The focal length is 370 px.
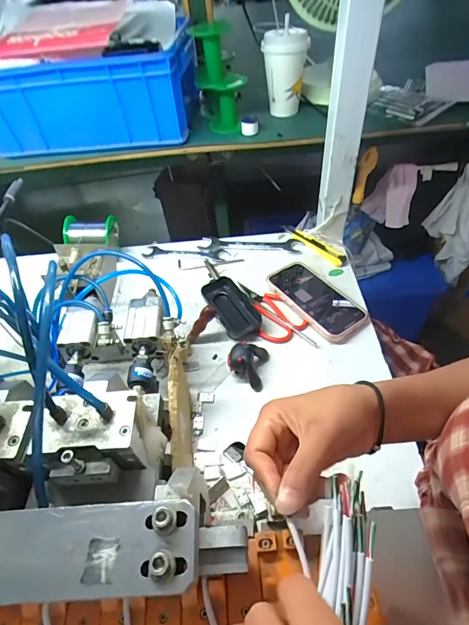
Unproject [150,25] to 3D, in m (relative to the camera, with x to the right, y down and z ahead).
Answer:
(-0.141, -0.485, 0.623)

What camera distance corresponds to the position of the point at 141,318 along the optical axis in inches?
16.61

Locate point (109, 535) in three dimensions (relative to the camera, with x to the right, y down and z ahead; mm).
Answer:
(-64, 114, 189)

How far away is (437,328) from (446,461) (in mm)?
999

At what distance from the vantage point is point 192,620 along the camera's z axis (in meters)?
0.226

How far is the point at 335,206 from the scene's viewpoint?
22.77 inches

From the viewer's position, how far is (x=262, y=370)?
48.4 cm

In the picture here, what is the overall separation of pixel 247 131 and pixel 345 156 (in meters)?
0.185

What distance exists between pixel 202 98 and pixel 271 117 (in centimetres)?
16.6

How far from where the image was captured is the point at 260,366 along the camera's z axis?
19.18 inches

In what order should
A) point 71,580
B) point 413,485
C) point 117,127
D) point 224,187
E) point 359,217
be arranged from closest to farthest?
point 71,580, point 413,485, point 117,127, point 359,217, point 224,187

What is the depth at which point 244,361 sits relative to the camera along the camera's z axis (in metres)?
0.453

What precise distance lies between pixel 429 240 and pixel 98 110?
883 mm

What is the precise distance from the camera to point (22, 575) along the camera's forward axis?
0.598 feet

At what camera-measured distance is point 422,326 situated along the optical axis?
3.737 feet

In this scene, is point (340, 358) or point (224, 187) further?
point (224, 187)

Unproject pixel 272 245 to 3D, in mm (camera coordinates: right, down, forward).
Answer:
(65, -117, 638)

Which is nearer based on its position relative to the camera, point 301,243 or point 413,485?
point 413,485

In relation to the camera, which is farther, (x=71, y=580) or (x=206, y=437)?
(x=206, y=437)

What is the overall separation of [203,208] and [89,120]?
110.8cm

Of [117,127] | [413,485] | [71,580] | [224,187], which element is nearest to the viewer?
[71,580]

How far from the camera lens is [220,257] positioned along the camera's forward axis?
63.0 cm

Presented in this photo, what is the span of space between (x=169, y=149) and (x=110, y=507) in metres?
0.549
